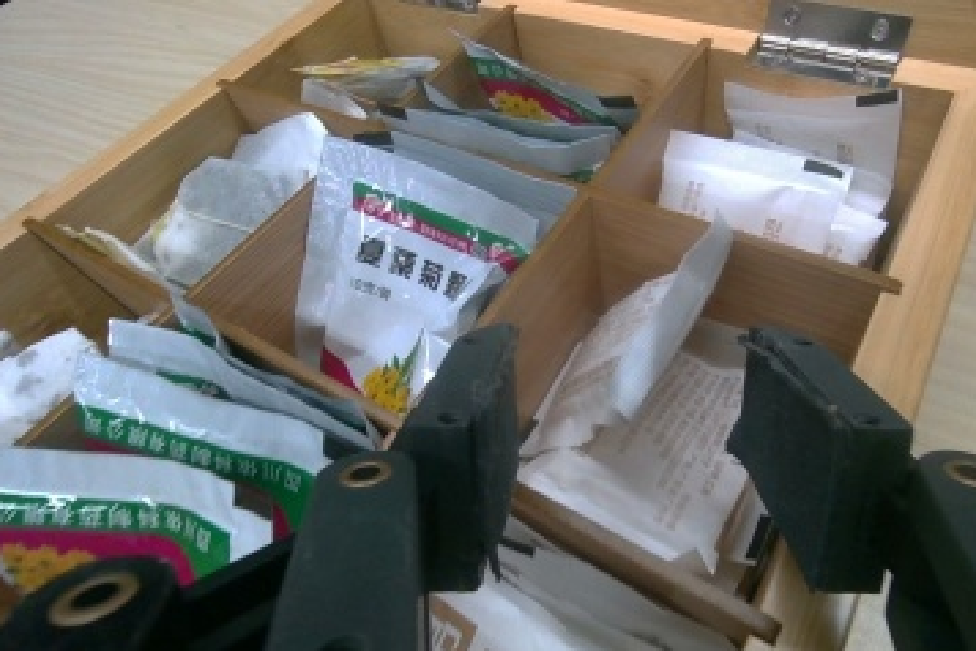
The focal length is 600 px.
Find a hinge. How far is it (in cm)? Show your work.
Pixel: (832, 34)
Endpoints: (763, 28), (900, 55)
Apparent span = sqrt((900 - 763)**2 + (55 - 28)**2) = 140 px
Physical span ~ 3.8 cm
Distance from the camera = focal length * physical span / apparent span = 600 * 3.8 / 140 = 16.3 cm
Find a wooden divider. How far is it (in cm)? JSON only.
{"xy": [742, 242], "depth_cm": 12.9}
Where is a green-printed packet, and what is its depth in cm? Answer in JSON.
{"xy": [408, 274], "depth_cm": 15.4}
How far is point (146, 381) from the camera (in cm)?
12.1
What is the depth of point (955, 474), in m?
0.065
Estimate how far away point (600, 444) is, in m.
0.131
